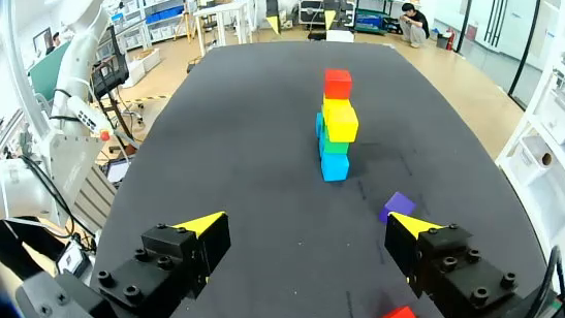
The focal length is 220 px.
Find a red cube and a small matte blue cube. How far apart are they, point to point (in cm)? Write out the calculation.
Red cube: at (337, 78), depth ≈ 26.2 cm
Small matte blue cube: at (335, 164), depth ≈ 27.6 cm
Difference in the image plane ≈ 10.7 cm
Depth difference = 27.6 − 26.2 = 1.4 cm
Distance = √(difference in the image plane² + depth difference²) = √(10.7² + 1.4²) = 10.8 cm
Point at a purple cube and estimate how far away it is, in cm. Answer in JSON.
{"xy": [399, 203], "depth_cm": 23.2}
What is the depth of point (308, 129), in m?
0.37
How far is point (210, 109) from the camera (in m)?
0.40
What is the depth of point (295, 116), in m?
0.40
